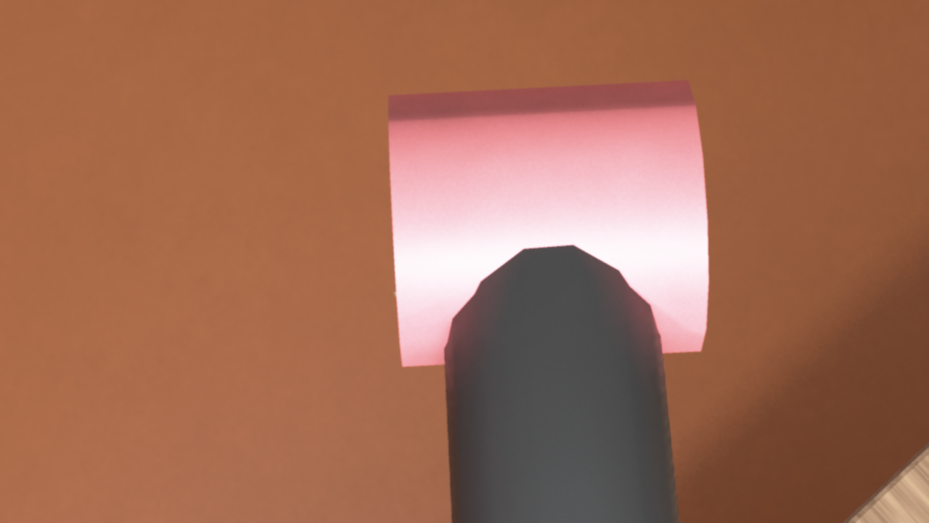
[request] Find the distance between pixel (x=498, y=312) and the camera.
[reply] 0.61 m.
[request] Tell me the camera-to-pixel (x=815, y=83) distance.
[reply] 1.92 m.
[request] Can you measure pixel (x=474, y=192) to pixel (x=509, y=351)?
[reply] 0.04 m.
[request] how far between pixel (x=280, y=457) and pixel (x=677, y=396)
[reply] 0.32 m.
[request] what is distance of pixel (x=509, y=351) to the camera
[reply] 0.60 m.
